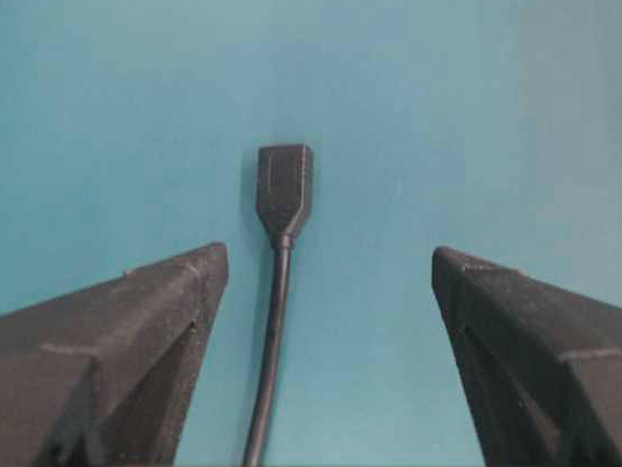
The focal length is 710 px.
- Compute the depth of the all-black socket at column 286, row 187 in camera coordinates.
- Approximately 9.1 inches.
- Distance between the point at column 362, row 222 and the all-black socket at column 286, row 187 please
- Best guess: 1.1 inches.
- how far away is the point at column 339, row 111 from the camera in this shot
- About 9.7 inches from the camera.
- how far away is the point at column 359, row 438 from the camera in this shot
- The point at column 359, row 438 sits about 8.9 inches away.
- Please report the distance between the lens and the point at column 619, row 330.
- Depth: 3.5 inches.
